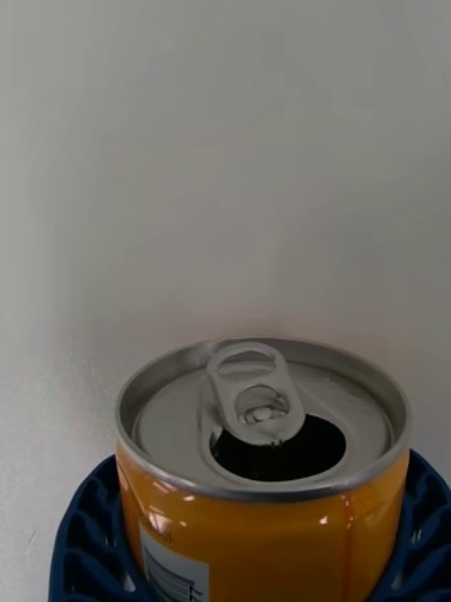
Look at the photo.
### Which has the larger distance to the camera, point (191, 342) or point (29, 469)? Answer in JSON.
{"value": "point (29, 469)"}

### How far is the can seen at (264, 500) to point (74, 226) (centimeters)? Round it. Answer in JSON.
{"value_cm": 8}

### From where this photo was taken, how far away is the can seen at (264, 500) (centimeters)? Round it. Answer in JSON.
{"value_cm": 9}

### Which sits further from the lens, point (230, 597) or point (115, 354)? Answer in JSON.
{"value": "point (115, 354)"}

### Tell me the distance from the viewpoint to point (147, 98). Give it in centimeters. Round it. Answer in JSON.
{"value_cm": 12}

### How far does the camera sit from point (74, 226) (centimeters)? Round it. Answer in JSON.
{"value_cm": 14}

